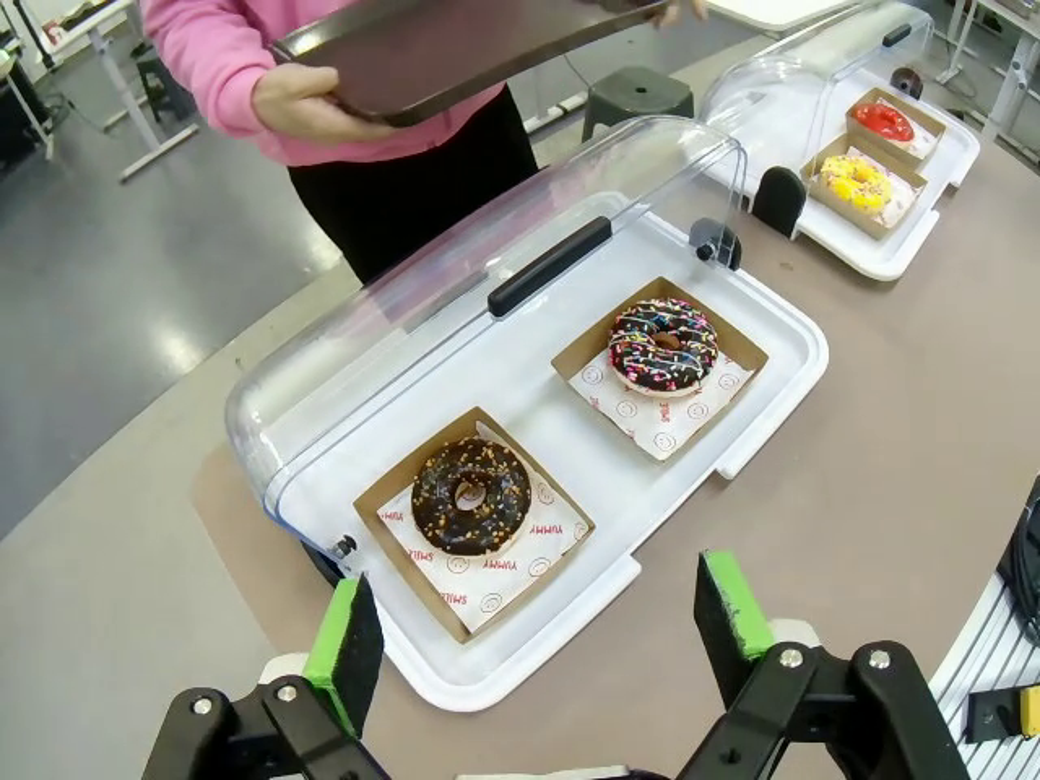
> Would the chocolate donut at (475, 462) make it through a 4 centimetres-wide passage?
nope
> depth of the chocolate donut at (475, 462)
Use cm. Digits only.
44.3
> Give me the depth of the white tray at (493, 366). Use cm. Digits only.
52.8
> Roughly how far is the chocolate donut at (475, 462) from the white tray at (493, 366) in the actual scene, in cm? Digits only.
11.5
